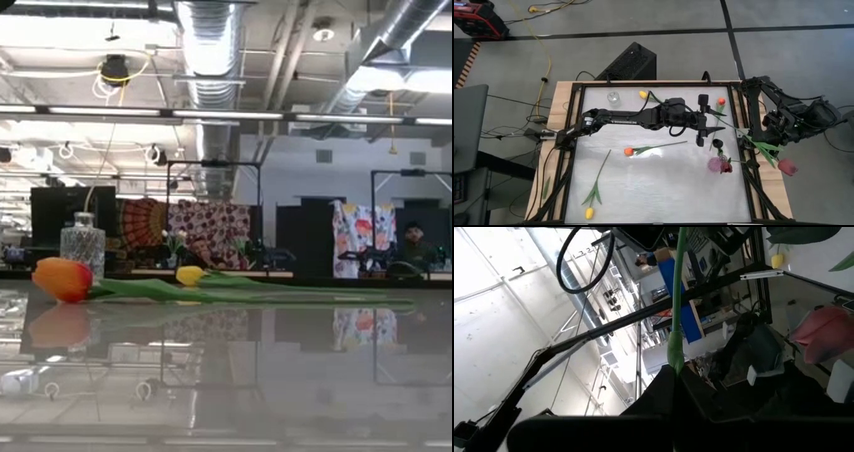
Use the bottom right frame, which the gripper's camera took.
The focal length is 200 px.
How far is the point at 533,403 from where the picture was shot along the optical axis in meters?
2.475

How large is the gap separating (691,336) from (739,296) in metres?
1.187

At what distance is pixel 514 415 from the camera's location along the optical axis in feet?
2.180

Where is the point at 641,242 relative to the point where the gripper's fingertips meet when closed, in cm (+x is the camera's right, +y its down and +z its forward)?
(-2.7, -12.5, 10.9)

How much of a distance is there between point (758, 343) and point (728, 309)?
1.202 m

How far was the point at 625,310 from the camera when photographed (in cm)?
569.2

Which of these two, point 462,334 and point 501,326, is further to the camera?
point 501,326

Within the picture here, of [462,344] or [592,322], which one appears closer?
[462,344]

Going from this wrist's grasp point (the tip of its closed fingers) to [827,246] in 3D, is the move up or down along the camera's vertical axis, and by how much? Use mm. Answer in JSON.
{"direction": "up", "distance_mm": 253}

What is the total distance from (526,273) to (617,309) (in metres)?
2.565

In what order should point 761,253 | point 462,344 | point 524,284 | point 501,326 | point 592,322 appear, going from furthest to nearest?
point 592,322 → point 524,284 → point 501,326 → point 462,344 → point 761,253

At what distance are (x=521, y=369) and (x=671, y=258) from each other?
7.576ft

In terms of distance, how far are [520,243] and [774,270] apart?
3.659 m

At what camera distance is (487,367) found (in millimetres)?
2105

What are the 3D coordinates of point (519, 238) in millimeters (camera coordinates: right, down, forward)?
(-2109, -1577, 3081)

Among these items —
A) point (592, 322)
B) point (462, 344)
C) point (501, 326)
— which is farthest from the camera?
point (592, 322)

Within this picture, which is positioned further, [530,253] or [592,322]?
[592,322]

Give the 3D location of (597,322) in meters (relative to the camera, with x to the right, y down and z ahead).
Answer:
(-1.158, -0.375, 4.013)

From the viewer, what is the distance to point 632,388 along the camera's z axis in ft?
15.693

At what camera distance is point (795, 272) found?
0.642m

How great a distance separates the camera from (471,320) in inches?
82.04

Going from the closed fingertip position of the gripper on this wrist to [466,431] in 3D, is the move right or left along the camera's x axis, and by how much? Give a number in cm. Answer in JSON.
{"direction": "left", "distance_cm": 50.1}

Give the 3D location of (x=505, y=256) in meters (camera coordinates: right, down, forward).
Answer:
(-2.057, -1.152, 2.733)

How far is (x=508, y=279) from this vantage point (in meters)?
2.653

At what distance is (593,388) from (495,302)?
2030 mm

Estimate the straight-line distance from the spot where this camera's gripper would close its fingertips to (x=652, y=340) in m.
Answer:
5.157

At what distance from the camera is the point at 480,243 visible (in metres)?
2.434
